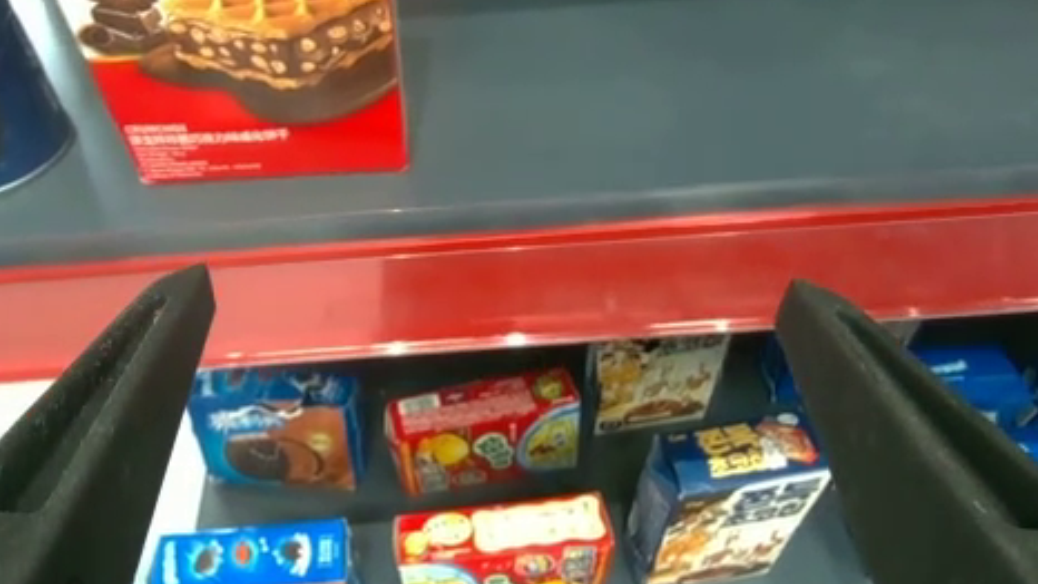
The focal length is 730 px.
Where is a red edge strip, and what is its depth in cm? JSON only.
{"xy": [938, 257], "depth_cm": 23.9}
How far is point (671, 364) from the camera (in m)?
0.618
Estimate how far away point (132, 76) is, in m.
0.220
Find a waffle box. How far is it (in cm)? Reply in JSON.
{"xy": [230, 23], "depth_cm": 20.7}
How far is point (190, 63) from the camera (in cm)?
21.7
